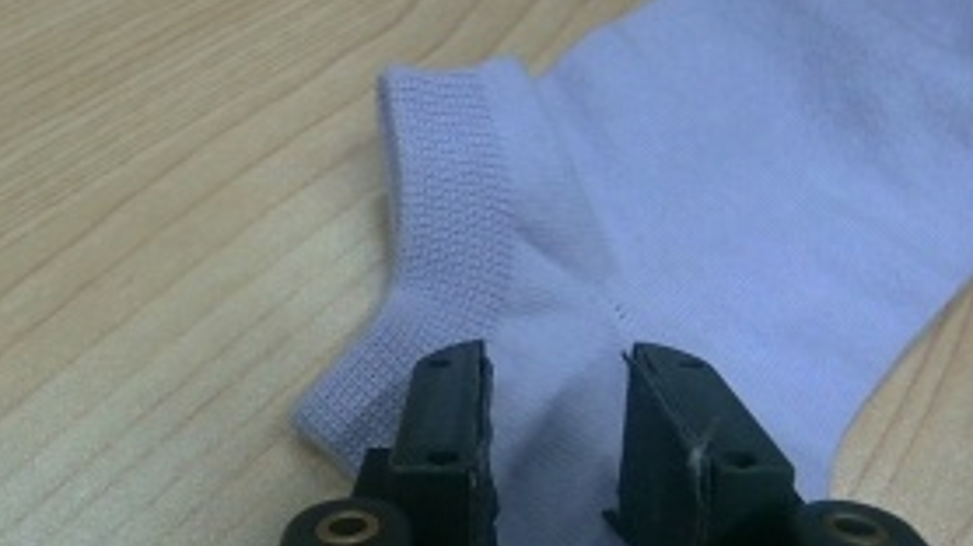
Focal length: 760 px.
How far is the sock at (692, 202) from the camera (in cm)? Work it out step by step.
Real span ≈ 8.2 cm
Opposite edges: (502, 60), (897, 355)
Span in the image = √((897 - 502)² + (355 - 60)²) = 493 px
Depth = focal length · real span / span in the image = 760 · 8.2 / 493 = 12.6 cm
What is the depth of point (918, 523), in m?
0.12
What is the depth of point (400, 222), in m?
0.11
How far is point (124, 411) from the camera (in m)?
0.11
